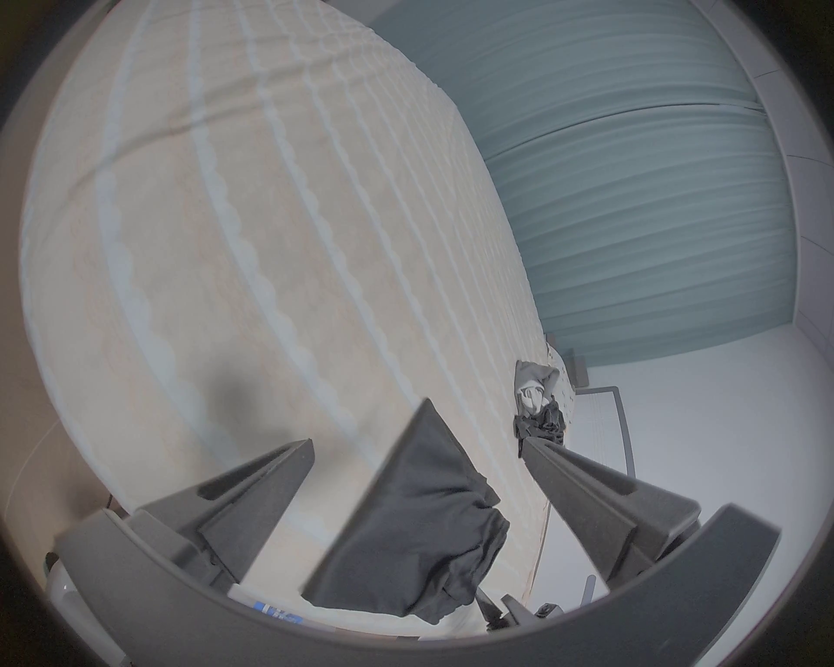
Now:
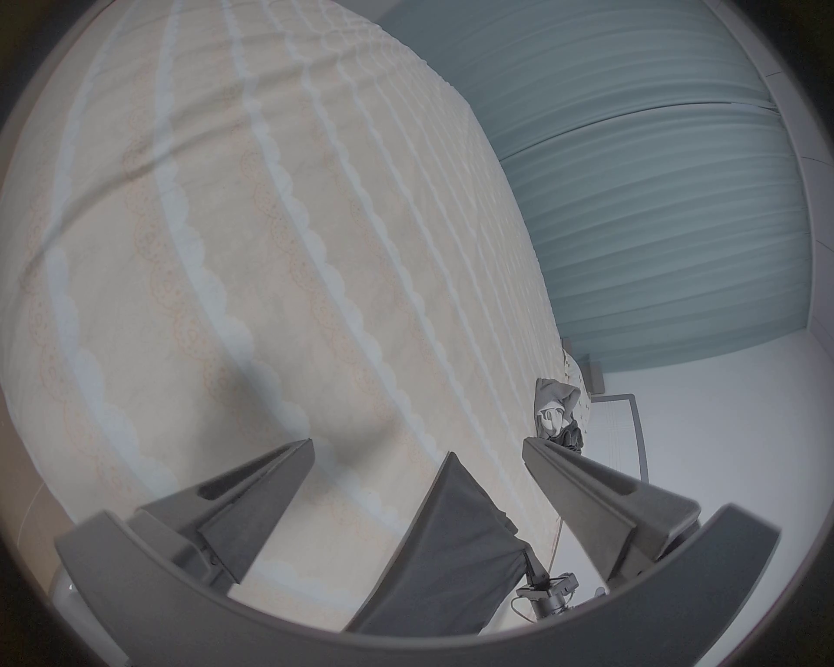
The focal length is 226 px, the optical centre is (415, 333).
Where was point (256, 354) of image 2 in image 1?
[258, 269]
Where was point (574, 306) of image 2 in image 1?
[557, 301]
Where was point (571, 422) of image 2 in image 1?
[551, 401]
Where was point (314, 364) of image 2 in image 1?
[304, 287]
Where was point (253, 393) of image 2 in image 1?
[251, 298]
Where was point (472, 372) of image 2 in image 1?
[448, 332]
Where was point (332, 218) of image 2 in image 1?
[325, 183]
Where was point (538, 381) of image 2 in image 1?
[518, 362]
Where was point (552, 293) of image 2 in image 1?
[535, 288]
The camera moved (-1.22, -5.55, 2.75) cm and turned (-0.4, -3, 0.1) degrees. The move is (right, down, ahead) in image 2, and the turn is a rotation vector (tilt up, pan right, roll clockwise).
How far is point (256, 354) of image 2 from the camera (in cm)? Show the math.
Same point in image 1: (258, 269)
Lens distortion: too large to triangulate
Estimated depth: about 10.8 cm
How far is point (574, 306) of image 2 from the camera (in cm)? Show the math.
Same point in image 1: (557, 301)
Lens distortion: too large to triangulate
Estimated depth: about 137.7 cm
